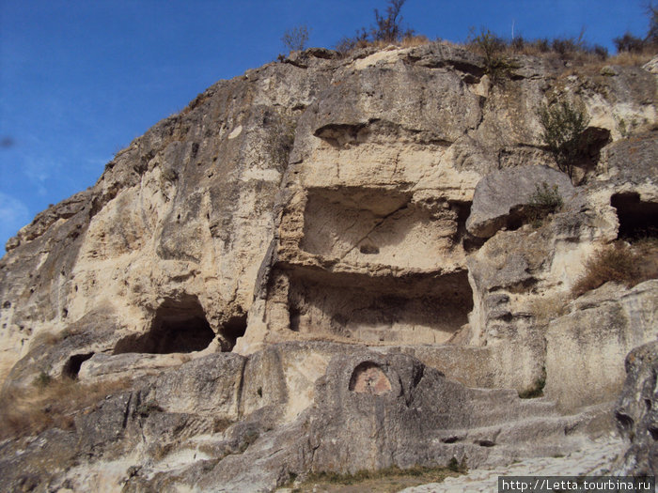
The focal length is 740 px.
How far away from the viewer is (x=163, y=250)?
15.9 m

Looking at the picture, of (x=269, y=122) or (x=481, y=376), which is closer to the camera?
(x=481, y=376)

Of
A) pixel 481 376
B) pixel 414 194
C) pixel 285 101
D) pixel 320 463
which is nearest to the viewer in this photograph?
pixel 320 463

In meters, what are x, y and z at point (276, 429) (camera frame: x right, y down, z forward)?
(-0.70, 2.46, 9.91)

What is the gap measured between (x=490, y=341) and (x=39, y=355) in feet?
35.1

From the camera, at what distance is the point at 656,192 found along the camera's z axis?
1087cm

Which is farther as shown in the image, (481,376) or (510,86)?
(510,86)

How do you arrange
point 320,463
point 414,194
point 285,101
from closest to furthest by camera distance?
point 320,463, point 414,194, point 285,101

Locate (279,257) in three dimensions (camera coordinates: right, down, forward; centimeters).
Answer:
(-89, 20, 1337)

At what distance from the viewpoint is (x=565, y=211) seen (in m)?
11.6

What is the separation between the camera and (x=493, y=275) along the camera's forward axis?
11656 mm

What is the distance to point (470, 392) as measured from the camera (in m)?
9.42

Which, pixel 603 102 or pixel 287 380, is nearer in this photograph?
pixel 287 380

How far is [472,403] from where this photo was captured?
9.32 meters

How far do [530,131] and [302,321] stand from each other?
19.5ft

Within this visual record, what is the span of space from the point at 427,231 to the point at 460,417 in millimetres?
5830

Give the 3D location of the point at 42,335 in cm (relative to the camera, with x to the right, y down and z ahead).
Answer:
(-707, 221, 1822)

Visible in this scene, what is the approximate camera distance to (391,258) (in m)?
14.3

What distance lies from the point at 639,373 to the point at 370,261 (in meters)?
7.81

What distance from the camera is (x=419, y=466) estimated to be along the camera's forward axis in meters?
8.14

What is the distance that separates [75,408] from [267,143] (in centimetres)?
670

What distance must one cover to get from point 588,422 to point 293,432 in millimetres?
3514

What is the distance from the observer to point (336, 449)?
843 cm
